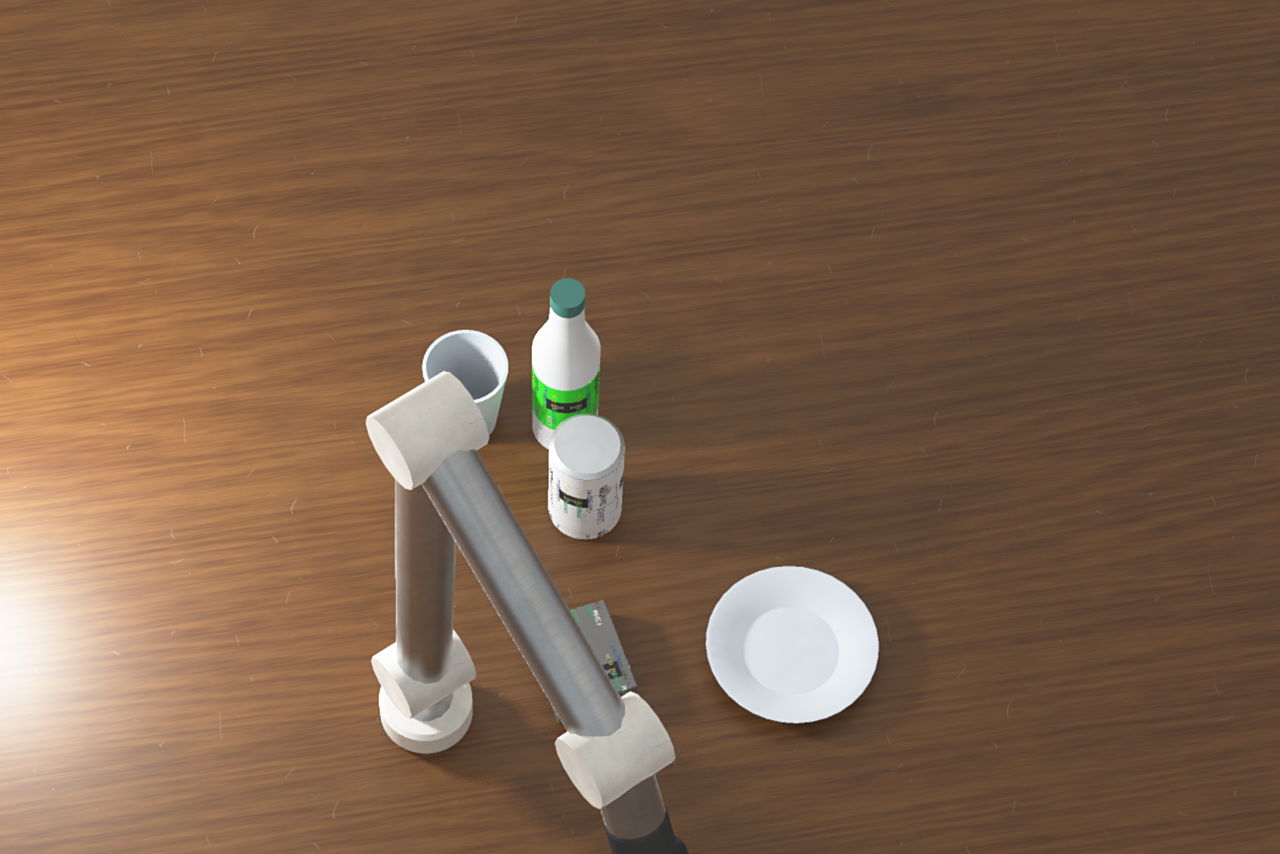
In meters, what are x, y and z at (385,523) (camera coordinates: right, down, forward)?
(-0.230, 0.087, 2.916)

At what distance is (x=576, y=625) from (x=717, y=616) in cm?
50.3

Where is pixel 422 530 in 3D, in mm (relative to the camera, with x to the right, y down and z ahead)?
(-164, 78, 2438)

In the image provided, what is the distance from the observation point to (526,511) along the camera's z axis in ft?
9.60

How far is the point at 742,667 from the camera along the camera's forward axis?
2850mm

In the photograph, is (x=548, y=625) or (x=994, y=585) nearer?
(x=548, y=625)

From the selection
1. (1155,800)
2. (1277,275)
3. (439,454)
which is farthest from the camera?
(1277,275)

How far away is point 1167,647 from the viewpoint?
113.37 inches

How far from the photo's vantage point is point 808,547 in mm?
2917

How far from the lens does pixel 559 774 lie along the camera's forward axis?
110.32 inches

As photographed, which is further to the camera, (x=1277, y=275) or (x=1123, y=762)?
(x=1277, y=275)

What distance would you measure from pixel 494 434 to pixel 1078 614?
0.56 m

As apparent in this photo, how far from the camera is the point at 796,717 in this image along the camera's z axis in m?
2.82

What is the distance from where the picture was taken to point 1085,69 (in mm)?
3184

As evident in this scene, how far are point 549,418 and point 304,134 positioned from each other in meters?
0.42

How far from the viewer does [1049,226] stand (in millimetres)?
3093

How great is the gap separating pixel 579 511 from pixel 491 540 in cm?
53.1
